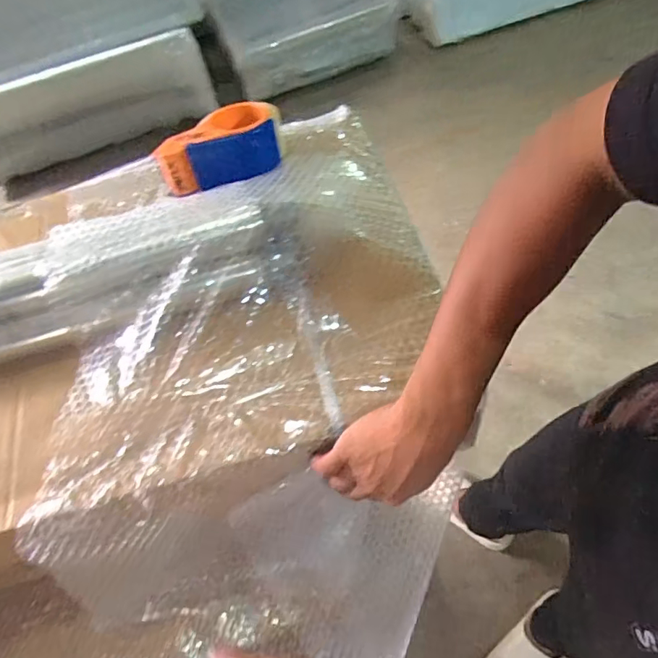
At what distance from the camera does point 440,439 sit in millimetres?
397

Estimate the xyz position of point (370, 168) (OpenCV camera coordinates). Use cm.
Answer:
(5.5, -21.8, 66.2)

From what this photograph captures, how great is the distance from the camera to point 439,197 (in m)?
2.133

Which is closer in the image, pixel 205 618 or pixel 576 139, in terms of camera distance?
pixel 576 139

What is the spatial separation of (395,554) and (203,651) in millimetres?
246

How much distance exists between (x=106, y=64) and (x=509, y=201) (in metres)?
2.610

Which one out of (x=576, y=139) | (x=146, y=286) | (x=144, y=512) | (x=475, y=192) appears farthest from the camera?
(x=475, y=192)

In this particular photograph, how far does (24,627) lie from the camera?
59.8cm

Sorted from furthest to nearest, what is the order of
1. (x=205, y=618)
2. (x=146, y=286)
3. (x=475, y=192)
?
(x=475, y=192)
(x=205, y=618)
(x=146, y=286)

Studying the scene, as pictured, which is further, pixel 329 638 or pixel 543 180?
pixel 329 638

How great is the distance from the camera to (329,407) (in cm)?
48.4

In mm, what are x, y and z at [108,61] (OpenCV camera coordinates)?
(-1050, -1274, 2315)

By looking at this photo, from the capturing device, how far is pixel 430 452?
406 mm

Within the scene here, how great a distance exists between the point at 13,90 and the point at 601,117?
109.01 inches

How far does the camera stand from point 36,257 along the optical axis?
54.0 centimetres

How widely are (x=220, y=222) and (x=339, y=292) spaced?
0.147 meters

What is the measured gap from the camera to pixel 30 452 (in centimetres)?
49.3

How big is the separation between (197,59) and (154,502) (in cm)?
256.3

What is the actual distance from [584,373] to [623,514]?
1.170 metres

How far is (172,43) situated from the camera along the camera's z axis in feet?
7.616

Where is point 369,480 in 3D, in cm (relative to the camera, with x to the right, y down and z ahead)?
(3.6, 13.6, 44.8)

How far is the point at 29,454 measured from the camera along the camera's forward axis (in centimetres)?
49.4
